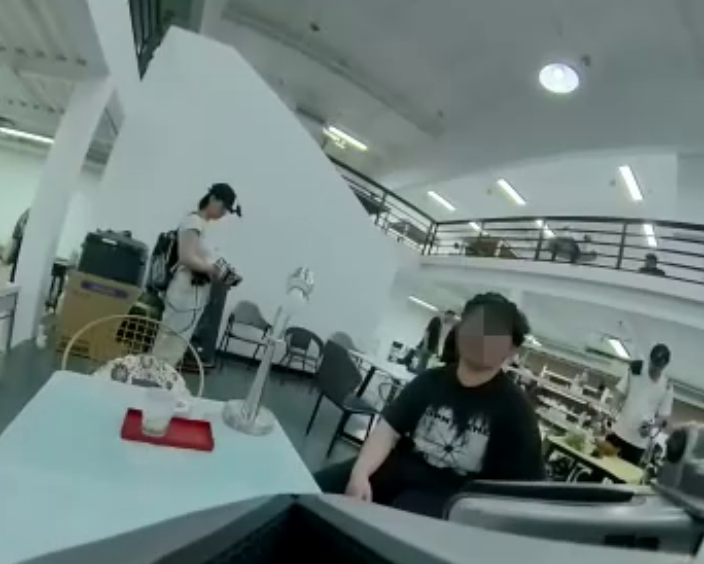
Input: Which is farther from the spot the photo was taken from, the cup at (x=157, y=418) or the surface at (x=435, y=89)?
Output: the surface at (x=435, y=89)
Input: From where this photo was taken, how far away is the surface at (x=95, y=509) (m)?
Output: 0.256 meters
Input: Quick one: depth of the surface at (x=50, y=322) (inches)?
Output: 81.4 inches
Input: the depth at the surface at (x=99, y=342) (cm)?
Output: 190.0 centimeters
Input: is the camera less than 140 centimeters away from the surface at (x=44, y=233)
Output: nope
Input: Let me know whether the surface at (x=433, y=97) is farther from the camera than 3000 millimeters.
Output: yep
